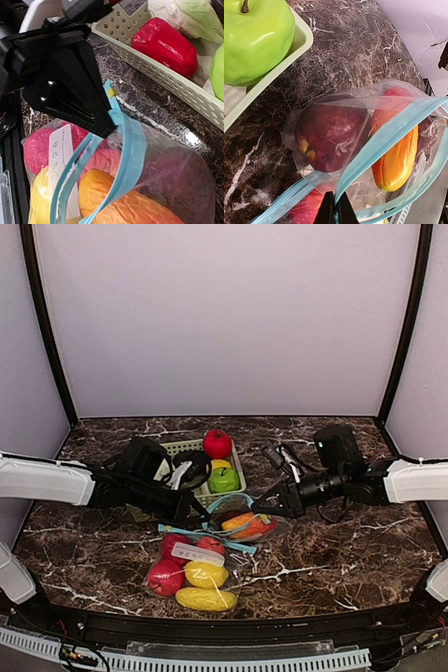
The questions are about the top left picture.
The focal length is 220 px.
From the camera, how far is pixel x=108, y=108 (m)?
approximately 0.182m
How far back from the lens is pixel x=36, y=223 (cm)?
approximately 23.2cm
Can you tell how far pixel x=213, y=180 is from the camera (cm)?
approximately 21.4cm
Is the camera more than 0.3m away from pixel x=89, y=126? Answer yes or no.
no
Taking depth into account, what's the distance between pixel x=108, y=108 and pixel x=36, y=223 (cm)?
approximately 16.7cm
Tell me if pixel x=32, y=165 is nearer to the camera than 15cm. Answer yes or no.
no
